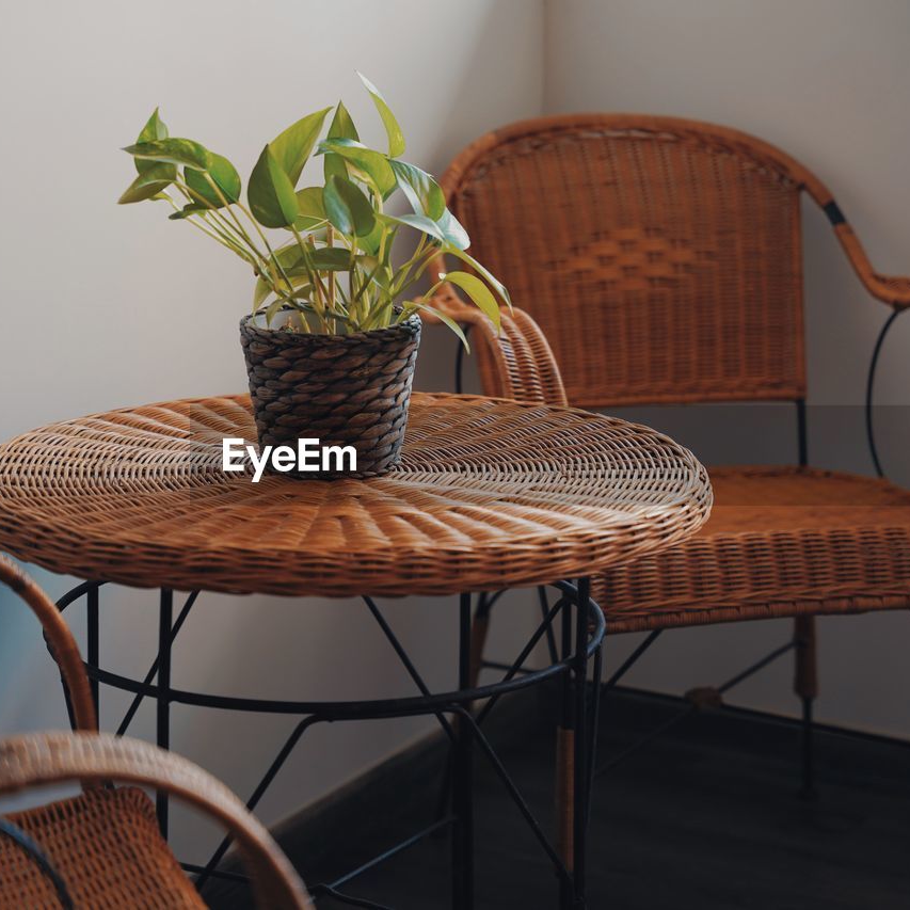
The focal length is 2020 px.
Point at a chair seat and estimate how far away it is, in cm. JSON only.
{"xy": [812, 554], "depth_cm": 188.2}
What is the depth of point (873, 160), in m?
2.310
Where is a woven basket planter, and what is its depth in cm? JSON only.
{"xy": [334, 389], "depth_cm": 156.1}
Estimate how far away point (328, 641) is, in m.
2.161
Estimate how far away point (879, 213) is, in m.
2.319
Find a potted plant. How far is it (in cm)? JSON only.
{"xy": [322, 271], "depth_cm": 157.0}
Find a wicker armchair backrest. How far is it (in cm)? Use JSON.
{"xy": [644, 253], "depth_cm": 228.6}
